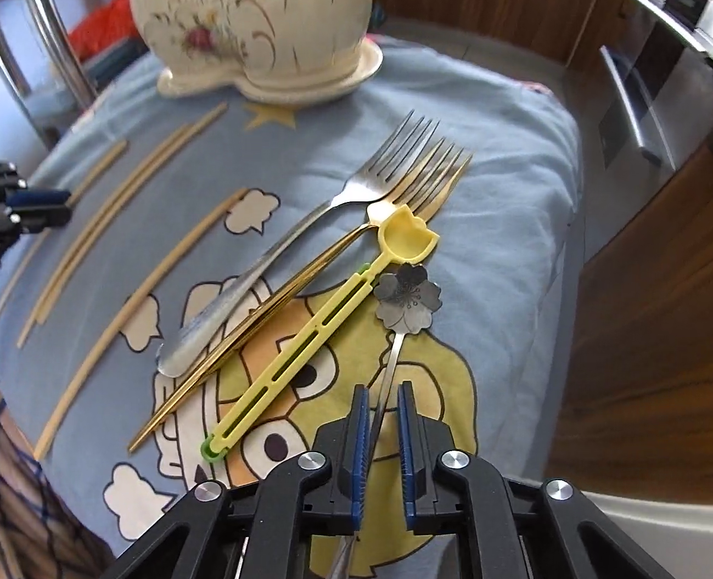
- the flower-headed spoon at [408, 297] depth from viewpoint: 136 millimeters.
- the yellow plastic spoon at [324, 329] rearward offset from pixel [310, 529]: 72 millimeters.
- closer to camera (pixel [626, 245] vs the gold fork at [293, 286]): The gold fork at [293, 286].
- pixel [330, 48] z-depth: 156 millimeters.
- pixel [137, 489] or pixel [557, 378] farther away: Pixel [557, 378].
